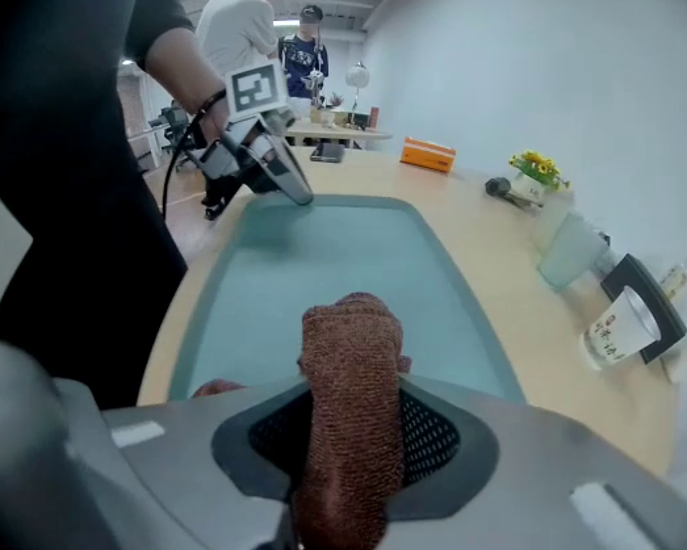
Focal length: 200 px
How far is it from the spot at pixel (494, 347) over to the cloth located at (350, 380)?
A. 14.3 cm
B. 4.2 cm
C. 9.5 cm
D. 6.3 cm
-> A
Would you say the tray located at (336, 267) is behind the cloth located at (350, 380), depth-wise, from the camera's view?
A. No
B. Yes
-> B
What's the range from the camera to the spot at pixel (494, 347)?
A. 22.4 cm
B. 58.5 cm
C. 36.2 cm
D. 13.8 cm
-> D
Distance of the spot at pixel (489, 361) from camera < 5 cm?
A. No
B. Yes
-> A
